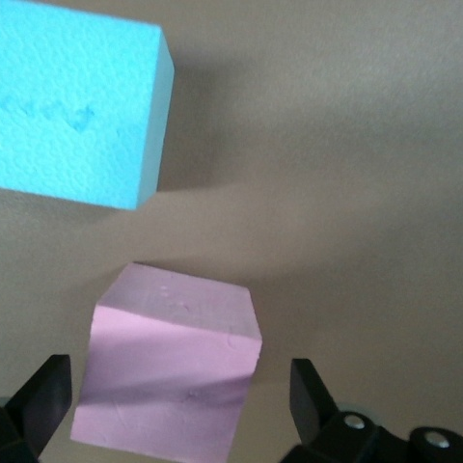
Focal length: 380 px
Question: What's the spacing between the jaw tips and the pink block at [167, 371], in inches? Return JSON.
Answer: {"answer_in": 1.0}

